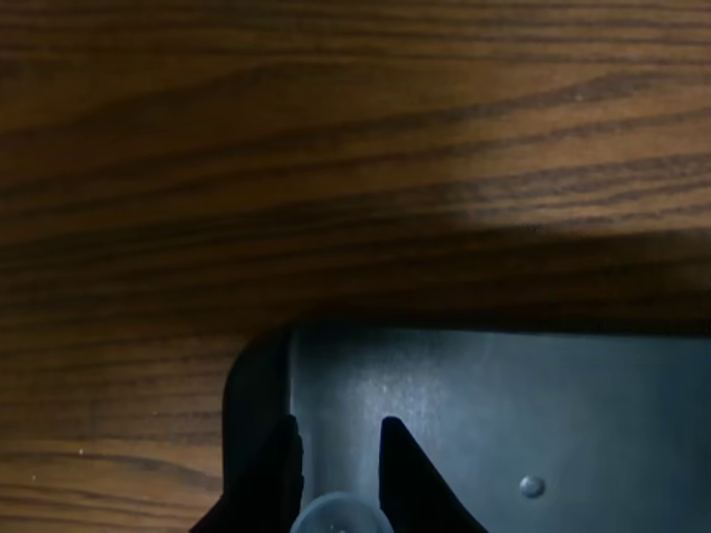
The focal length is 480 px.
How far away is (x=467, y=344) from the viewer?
0.497 feet

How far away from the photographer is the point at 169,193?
5.74 inches

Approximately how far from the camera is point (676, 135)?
14.9cm

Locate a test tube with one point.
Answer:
(336, 517)

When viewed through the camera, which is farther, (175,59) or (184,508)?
(184,508)

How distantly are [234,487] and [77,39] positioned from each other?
0.456ft

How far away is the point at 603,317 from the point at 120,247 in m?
0.154

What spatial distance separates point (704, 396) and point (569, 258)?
2.45 inches

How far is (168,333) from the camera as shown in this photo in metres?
0.152

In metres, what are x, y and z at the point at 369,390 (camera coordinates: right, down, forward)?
(0.004, 0.039, 0.152)

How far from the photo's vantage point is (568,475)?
0.158m

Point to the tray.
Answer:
(585, 400)

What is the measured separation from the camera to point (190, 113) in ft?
0.469

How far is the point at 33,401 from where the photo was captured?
154 millimetres

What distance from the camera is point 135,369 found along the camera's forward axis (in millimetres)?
153

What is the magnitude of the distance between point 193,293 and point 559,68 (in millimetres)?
132

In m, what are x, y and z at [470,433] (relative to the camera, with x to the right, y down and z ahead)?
(0.037, 0.053, 0.155)
